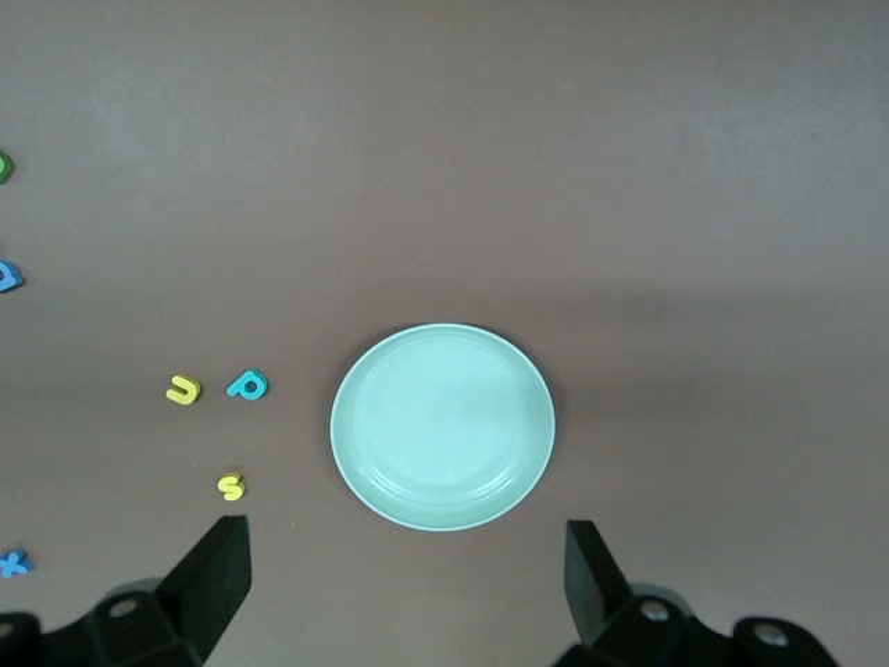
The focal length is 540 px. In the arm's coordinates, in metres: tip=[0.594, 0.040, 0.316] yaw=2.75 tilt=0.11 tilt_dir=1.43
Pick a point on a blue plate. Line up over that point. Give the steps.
Blue plate: pixel (442, 420)
Spot straight below the gripper: (421, 330)
Gap right in the image ~ 0.016 m
Gap up in the image ~ -0.090 m
Image right, in the arm's axes = (cos(yaw), sin(yaw)) = (cos(2.75), sin(2.75)) = (-0.924, 0.382)
Image up, in the arm's axes = (-sin(yaw), cos(yaw)) = (-0.382, -0.924)
Move = gap right * image right + gap up * image up = 0.016 * (-0.924, 0.382) + (-0.090) * (-0.382, -0.924) = (0.020, 0.089) m
New position = tip + move = (0.594, 0.040) + (0.020, 0.089) = (0.614, 0.129) m
Distance to move = sqrt(0.020**2 + 0.089**2) = 0.091 m
Lined up to begin with (within 0.02 m)? 0.091 >= 0.02, so no
